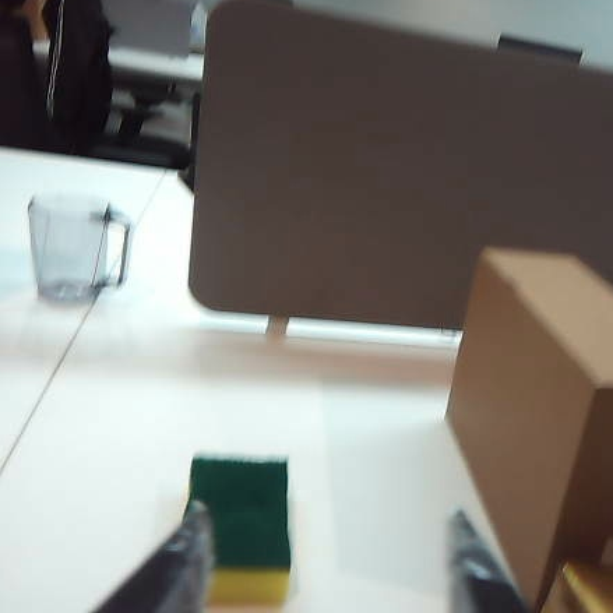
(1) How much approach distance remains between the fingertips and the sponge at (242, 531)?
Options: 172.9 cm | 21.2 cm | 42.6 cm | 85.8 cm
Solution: 21.2 cm
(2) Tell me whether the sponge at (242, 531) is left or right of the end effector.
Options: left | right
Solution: left
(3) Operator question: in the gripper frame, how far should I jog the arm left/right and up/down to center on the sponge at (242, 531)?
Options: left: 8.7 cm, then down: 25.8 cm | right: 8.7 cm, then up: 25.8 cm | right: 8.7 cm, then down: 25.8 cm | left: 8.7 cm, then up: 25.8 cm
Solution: left: 8.7 cm, then down: 25.8 cm
